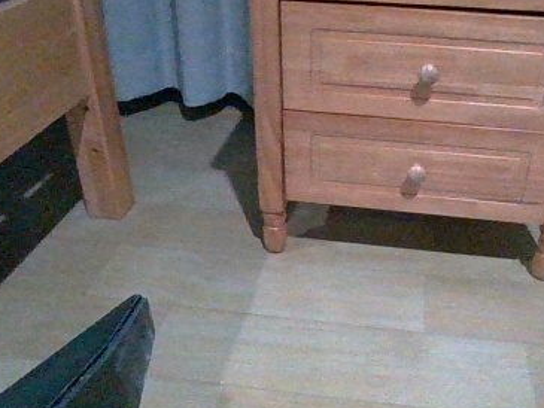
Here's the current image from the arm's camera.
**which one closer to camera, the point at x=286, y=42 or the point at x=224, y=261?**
The point at x=286, y=42.

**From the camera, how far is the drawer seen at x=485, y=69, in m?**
Approximately 0.684 metres.

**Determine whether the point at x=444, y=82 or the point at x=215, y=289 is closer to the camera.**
The point at x=444, y=82.

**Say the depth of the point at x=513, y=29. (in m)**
Approximately 0.654 metres.

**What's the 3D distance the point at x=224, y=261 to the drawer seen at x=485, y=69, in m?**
Approximately 0.460 metres.

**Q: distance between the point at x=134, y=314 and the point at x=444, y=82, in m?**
Approximately 0.671 metres.

